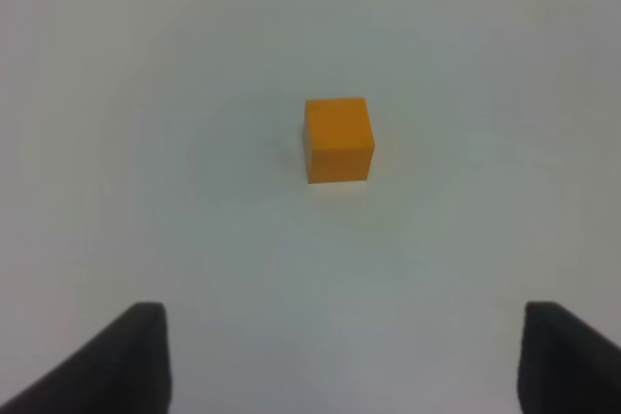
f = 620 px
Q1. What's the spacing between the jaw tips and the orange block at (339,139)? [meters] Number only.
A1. 0.27

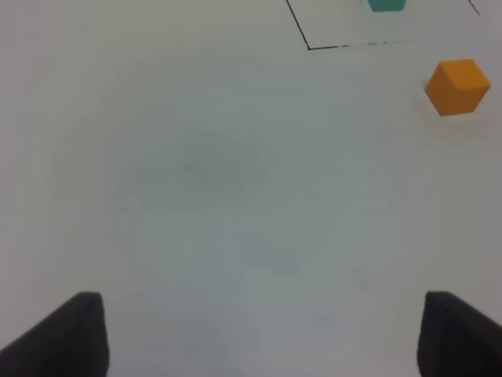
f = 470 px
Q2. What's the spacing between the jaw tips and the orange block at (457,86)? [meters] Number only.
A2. 0.42

